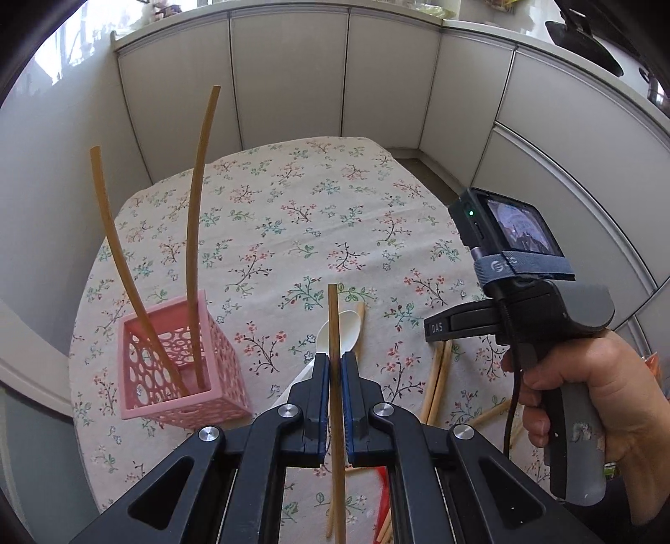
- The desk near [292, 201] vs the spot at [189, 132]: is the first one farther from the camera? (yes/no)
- no
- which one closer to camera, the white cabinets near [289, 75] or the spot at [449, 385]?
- the spot at [449, 385]
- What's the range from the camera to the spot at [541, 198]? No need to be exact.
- 56 centimetres
